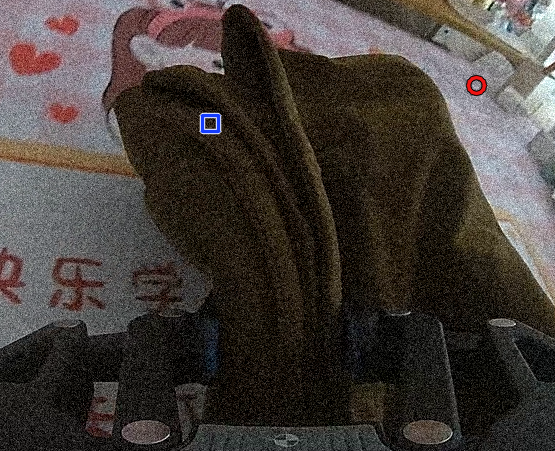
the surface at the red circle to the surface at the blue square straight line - 56.0 cm
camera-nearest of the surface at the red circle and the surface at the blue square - the surface at the blue square
